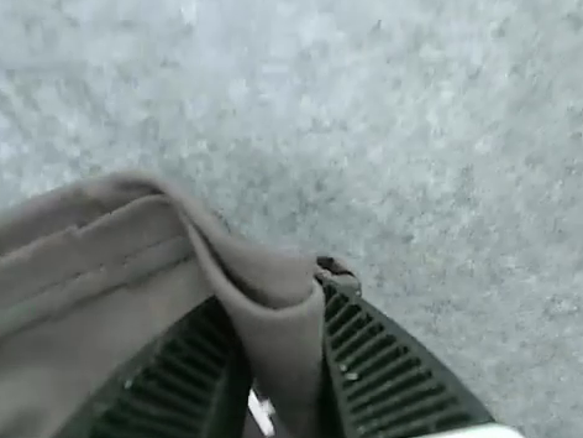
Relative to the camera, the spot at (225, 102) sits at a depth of 0.153 m.
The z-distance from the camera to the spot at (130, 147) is 0.153 m.
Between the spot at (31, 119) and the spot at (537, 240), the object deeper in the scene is the spot at (537, 240).
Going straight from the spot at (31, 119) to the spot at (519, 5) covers 0.138 m.
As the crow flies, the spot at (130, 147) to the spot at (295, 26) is 0.056 m.
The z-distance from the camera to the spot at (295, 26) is 0.152 m.
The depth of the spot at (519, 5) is 0.157 m.
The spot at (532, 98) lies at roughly 0.164 m from the camera.
